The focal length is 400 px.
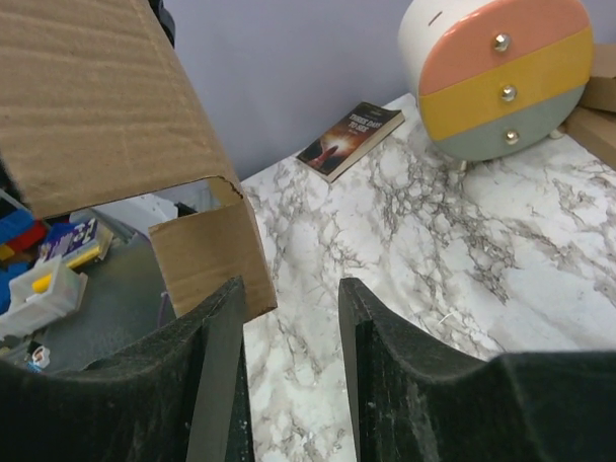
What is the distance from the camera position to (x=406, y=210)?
0.673 meters

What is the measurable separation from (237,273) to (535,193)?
56.6 centimetres

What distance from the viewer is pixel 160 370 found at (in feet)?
0.215

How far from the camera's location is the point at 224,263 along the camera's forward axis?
155 mm

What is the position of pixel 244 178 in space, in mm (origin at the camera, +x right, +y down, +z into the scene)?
(-159, -131, 1009)

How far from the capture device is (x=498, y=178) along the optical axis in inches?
24.80

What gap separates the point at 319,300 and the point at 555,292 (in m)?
0.325

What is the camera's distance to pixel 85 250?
0.987 meters

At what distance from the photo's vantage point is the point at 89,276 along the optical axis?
0.993 m

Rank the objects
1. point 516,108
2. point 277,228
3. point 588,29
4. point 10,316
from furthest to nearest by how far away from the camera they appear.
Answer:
point 10,316
point 277,228
point 516,108
point 588,29

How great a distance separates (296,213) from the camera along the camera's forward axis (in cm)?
79.5

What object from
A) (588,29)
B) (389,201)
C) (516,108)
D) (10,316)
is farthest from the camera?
(10,316)

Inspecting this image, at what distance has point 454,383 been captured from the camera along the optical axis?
0.043 meters

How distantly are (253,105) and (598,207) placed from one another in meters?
0.671

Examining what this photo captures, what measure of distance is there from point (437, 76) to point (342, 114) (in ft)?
1.389

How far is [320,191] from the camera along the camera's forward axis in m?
0.802

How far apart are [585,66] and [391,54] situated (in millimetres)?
420

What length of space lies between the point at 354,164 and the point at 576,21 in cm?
42.0

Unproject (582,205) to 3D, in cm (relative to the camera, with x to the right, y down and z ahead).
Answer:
(37.6, -3.5, 54.0)

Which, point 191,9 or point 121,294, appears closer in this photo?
point 191,9

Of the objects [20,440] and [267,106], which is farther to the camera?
[267,106]

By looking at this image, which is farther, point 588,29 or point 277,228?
point 277,228

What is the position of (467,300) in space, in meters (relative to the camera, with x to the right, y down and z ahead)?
(0.212, 0.092, 0.527)
